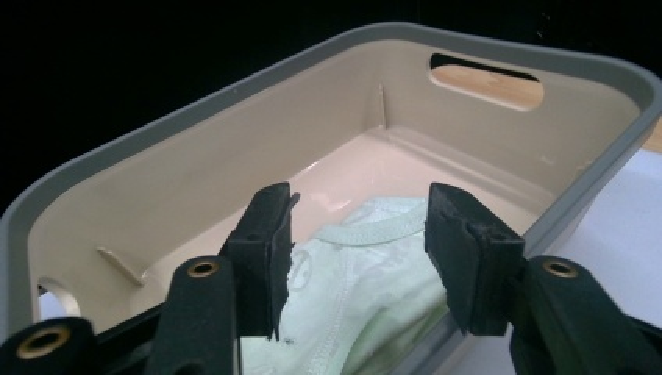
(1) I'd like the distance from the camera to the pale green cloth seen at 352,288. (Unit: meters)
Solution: Roughly 0.158 m from the viewpoint.
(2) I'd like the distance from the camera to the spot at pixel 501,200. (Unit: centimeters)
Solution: The spot at pixel 501,200 sits about 21.8 cm away.
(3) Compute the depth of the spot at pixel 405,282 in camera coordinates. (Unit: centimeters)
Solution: Maybe 15.1 cm.
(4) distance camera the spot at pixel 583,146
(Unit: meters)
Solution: The spot at pixel 583,146 sits about 0.180 m away.
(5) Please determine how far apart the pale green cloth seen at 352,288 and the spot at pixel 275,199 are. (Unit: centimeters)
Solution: About 8.7 cm apart.
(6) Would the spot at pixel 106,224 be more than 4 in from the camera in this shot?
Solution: yes
